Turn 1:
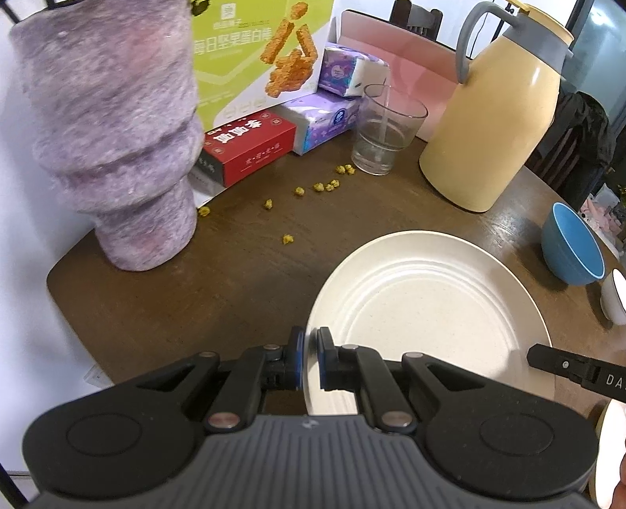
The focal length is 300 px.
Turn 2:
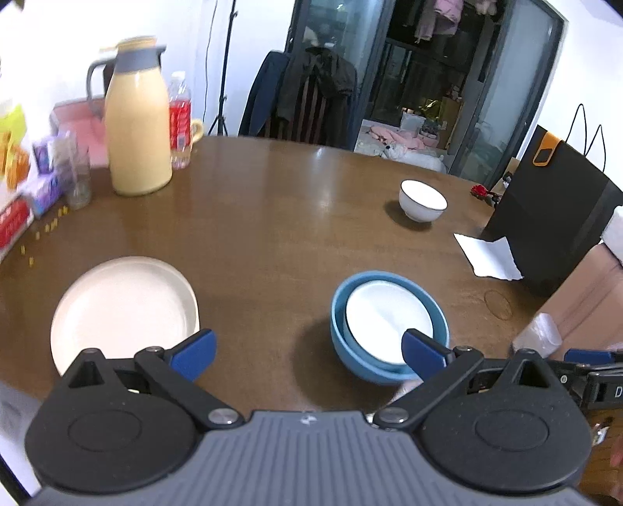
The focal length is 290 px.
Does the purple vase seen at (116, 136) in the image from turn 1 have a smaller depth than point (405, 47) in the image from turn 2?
Yes
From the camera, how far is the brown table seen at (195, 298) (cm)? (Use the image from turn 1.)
25.2 cm
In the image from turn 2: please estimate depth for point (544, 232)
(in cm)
49.0 cm
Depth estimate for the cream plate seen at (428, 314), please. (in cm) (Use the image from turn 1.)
19.9 cm
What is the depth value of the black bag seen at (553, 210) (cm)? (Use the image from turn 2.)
46.5 cm
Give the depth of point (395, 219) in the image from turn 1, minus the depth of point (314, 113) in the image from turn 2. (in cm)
-100.6 cm
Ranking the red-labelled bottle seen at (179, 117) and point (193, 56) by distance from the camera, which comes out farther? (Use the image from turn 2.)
Point (193, 56)
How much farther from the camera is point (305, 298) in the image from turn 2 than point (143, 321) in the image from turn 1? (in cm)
18.7 cm
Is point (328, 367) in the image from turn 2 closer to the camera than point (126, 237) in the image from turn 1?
No
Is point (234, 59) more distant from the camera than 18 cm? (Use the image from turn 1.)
Yes
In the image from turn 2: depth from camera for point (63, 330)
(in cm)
25.7 cm
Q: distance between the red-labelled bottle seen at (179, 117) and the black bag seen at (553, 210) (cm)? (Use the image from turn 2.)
84.1 cm
